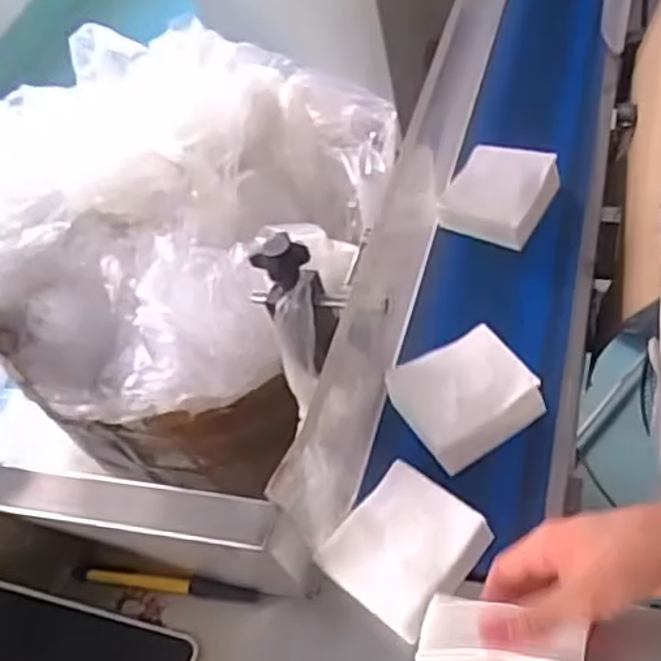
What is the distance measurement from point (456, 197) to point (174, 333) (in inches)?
14.99

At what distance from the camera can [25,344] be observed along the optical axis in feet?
3.703

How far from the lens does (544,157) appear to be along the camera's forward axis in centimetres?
70.9

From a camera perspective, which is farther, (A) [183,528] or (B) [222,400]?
(B) [222,400]

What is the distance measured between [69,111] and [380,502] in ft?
3.267

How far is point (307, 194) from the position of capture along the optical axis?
107.3cm

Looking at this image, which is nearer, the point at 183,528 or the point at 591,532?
the point at 591,532

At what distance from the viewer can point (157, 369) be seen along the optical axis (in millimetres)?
999

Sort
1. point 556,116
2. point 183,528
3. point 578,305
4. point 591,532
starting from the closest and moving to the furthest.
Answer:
point 591,532
point 183,528
point 578,305
point 556,116

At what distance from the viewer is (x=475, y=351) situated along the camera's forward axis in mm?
603

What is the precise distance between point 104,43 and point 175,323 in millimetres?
585

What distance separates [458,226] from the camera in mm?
717

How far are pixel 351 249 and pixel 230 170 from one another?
18.3 cm

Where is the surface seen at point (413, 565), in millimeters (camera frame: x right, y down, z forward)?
(59, 162, 497)

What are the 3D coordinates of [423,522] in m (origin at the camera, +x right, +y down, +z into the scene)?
(0.067, 0.136, 0.511)

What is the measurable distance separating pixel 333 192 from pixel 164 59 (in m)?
0.304

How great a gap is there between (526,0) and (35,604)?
1.070 m

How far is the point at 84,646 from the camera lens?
1.679 ft

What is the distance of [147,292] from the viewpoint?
0.951 meters

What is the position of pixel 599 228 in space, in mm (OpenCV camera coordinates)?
(274, -103, 729)

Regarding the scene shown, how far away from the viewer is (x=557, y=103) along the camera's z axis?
4.486 ft

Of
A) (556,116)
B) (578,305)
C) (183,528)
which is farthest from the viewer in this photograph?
(556,116)

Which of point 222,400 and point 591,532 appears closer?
point 591,532
